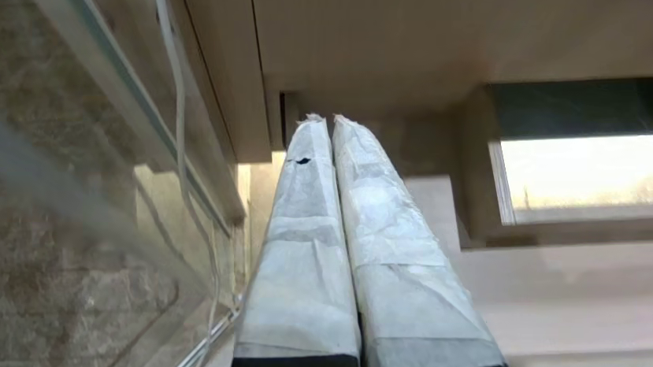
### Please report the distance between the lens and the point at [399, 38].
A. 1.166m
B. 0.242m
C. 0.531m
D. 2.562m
C. 0.531m

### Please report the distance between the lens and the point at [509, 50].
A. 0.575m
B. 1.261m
A. 0.575m

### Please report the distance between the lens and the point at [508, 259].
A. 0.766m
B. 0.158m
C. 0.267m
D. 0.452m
A. 0.766m

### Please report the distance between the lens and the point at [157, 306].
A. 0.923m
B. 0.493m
A. 0.923m

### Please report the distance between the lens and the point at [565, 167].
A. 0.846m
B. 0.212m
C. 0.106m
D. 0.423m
A. 0.846m

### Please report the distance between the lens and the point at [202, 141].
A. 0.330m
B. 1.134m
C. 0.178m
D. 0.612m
D. 0.612m

